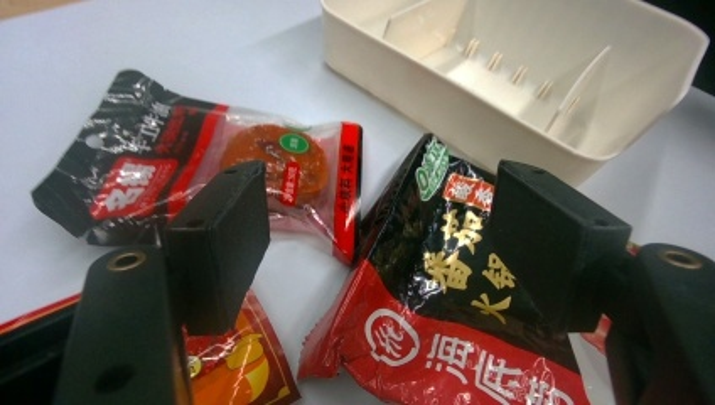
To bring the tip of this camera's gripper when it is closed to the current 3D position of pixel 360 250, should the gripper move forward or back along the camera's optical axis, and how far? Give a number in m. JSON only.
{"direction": "forward", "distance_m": 0.077}

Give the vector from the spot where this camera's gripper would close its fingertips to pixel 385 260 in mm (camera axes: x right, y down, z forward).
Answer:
(8, 32, 63)

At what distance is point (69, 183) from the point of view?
0.174m

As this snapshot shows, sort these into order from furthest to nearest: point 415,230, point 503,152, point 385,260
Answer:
point 503,152 > point 415,230 > point 385,260

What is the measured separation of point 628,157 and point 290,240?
286mm

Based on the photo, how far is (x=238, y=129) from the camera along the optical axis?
221 millimetres

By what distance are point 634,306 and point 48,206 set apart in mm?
206

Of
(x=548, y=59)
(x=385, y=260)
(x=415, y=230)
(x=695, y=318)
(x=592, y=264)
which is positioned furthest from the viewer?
(x=548, y=59)

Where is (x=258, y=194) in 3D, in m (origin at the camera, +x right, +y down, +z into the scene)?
(-0.027, -0.002, 0.100)

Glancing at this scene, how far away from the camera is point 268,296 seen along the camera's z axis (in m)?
0.177

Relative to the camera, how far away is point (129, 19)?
11.72 inches

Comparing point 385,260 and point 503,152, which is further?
point 503,152

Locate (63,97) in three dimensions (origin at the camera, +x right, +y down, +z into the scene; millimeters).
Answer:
(-189, -68, 233)

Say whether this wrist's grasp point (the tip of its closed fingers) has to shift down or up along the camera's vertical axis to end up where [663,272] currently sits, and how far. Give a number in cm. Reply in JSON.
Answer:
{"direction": "down", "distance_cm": 1.7}

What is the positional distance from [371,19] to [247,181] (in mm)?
292

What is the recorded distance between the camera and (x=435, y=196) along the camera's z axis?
209 mm

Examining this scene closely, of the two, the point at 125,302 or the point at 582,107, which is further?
the point at 582,107

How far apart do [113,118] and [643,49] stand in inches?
14.09

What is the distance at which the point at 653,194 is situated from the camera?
0.277 metres

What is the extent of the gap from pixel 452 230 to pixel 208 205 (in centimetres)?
14.7

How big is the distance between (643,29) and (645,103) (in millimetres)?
59

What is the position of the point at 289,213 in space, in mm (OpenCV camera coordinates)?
(-35, 5, 189)

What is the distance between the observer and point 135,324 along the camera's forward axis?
2.22 inches

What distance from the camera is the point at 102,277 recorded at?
0.067 meters

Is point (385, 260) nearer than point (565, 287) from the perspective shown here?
No

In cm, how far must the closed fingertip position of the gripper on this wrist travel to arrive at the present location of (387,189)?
10.0

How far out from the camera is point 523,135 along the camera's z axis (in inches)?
8.51
